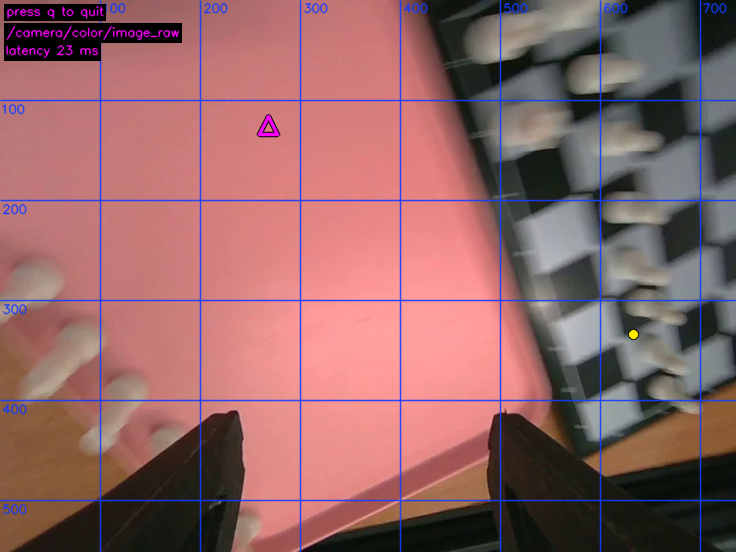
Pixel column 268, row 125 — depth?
198 millimetres
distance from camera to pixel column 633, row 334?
252 millimetres
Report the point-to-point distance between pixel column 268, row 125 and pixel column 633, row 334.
225 millimetres
